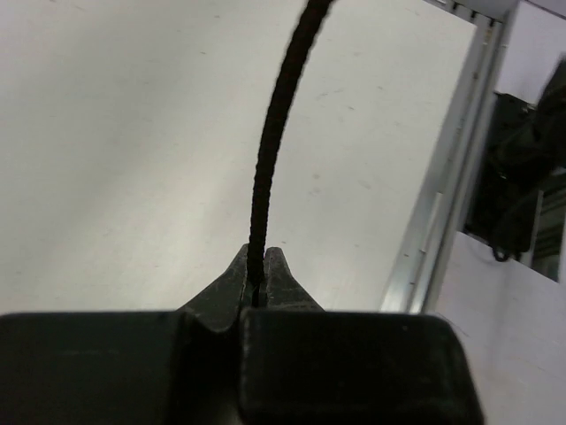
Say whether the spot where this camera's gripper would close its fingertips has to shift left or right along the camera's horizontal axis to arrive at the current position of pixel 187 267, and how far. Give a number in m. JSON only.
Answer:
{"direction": "left", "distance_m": 0.073}

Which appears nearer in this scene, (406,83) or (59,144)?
(59,144)

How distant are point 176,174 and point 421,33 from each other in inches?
14.65

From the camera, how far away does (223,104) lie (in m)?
0.374

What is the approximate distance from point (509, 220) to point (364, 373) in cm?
40.8

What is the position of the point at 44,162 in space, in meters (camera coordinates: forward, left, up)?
(0.323, 0.218, 0.050)

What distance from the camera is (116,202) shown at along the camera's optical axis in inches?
12.60

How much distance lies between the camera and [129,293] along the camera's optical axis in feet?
0.962

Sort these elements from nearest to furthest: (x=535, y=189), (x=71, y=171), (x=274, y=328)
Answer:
(x=274, y=328) → (x=71, y=171) → (x=535, y=189)

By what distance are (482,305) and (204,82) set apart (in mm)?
365

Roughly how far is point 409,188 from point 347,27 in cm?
22.8

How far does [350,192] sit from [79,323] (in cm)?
33.8

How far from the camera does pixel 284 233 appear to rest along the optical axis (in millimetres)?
332

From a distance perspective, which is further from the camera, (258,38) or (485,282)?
(258,38)

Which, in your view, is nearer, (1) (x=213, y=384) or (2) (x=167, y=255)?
(1) (x=213, y=384)

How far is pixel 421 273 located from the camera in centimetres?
33.8

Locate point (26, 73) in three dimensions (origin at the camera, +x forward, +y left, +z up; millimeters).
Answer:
(354, 258, 147)

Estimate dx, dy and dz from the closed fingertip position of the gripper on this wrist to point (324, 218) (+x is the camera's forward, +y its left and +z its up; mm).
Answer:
(193, -52, 14)

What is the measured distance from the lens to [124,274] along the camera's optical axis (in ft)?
0.978

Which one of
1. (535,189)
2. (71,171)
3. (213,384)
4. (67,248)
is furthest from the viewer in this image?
(535,189)

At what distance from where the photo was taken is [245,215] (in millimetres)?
333

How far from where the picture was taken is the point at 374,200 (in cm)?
35.7

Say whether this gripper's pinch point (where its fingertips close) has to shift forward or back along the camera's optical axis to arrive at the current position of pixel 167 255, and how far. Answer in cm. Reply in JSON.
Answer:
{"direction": "forward", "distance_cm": 16.0}

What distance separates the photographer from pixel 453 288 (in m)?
0.333

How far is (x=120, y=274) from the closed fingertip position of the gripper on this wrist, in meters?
0.199

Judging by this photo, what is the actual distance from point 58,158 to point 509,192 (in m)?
0.465

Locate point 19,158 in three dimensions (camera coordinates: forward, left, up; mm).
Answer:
(321, 240, 53)
